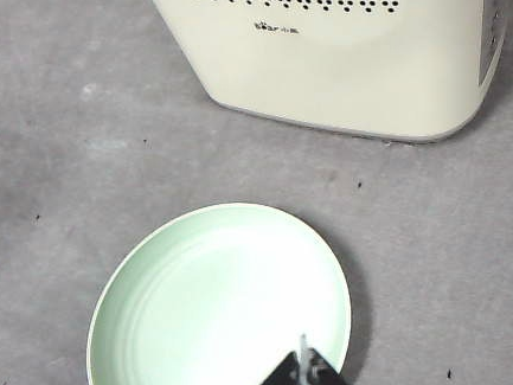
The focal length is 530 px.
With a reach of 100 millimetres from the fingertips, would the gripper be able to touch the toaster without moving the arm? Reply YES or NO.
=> NO
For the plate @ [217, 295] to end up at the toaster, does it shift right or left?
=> right
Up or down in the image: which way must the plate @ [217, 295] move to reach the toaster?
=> up
